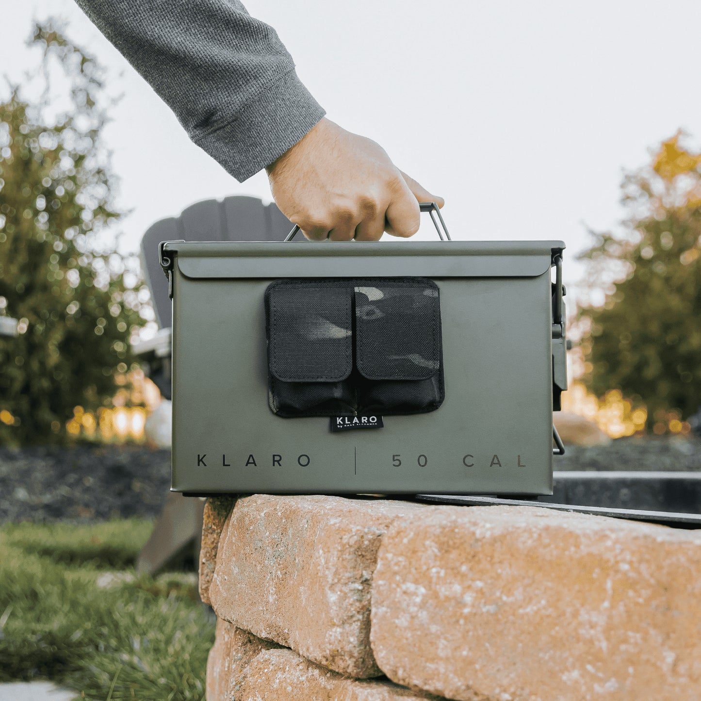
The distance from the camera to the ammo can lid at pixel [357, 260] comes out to 79.5 cm.
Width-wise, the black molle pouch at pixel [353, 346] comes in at 12.7 cm.
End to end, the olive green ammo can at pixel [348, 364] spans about 29.2 cm.
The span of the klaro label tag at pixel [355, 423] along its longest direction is 3.8 cm.
